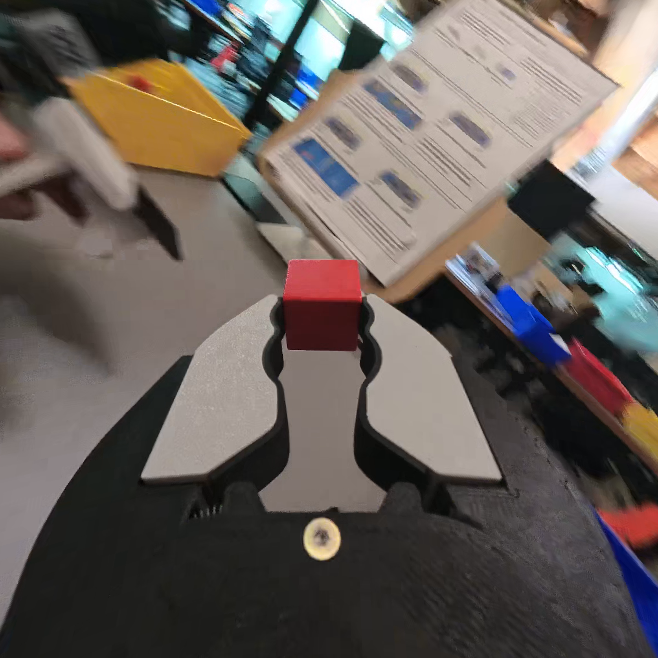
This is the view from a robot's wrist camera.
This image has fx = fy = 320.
Range to the yellow box located at (157, 125)? Roughly is fine.
Roughly 16 inches from the viewpoint.
How far away from the viewer does the red block located at (322, 304) sit? Roughly is fine.
5 inches.
Which one is deeper in the image, the poster board located at (434, 137) or the surface at (298, 25)?
Farther: the surface at (298, 25)
Tell me how far it is between the red block located at (322, 304) and the poster board located at (434, 137). Roughly is fine.
About 18 inches, straight-line.
what's the real distance the yellow box located at (157, 125) to the grey table located at (67, 349)
Roughly is fine.
Roughly 13 inches.
Find the distance between the surface at (61, 398) and the camera. Roughly is fine.
It's about 8 inches away.
Out of the surface at (638, 169) and the grey table located at (67, 349), which one is the farther away?
The more distant is the surface at (638, 169).
What depth does the camera see the surface at (95, 352) at? Roughly is fine.
Depth: 10 inches.
